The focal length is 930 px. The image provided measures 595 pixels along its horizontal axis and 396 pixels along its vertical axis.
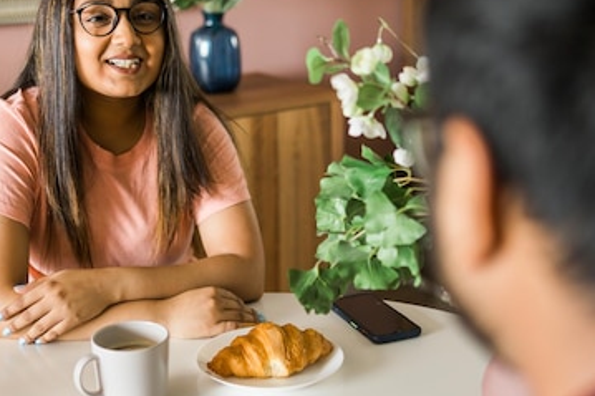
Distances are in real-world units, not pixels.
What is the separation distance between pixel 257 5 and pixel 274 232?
79 centimetres

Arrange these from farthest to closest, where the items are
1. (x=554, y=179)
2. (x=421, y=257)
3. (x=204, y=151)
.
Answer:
(x=204, y=151) → (x=421, y=257) → (x=554, y=179)

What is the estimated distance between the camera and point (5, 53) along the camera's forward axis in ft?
8.77

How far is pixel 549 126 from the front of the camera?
0.46m

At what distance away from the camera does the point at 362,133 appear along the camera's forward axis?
1.16m

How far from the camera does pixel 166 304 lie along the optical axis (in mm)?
1435

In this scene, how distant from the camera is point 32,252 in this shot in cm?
171

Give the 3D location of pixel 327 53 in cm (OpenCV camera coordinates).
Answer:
(11, -51, 330)

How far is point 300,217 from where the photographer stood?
287cm

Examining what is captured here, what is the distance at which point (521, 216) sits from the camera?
499 mm

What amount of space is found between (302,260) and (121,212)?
1223 millimetres

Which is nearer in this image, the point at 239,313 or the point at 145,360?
the point at 145,360

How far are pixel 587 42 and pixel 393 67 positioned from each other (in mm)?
3219

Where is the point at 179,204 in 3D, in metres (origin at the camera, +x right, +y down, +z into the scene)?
(-0.22, 0.01, 1.76)

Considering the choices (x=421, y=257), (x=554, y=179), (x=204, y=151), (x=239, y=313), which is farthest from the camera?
(x=204, y=151)

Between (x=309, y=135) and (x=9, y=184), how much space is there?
1.32m

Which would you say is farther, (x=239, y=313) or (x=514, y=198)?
(x=239, y=313)

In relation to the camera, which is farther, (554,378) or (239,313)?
(239,313)

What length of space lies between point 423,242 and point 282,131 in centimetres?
169

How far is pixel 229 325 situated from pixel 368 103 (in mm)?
442

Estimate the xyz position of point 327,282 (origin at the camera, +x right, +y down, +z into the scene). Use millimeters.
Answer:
(38, 107, 1178)

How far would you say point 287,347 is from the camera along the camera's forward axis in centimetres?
122

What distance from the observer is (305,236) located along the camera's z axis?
9.51 ft
